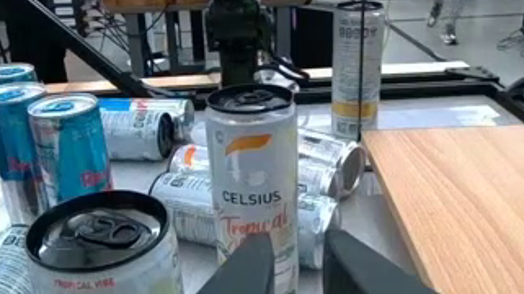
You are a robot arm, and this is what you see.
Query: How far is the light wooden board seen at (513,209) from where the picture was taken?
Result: About 403 mm
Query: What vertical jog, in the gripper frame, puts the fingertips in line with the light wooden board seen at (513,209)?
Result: Down by 111 mm
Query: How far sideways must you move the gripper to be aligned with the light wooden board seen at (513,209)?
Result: Right by 193 mm
